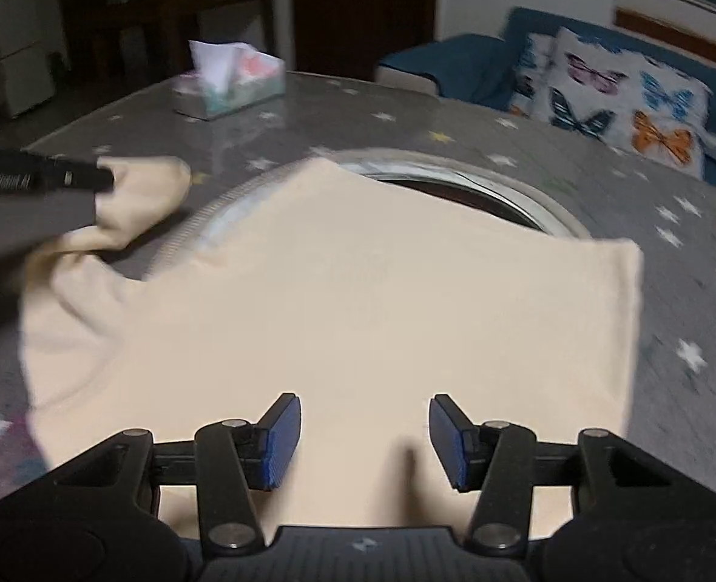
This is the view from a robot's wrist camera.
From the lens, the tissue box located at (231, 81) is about 0.475m away.
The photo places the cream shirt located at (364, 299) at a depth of 0.256m.
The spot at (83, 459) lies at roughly 0.073m from the camera.
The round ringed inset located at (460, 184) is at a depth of 0.352m.
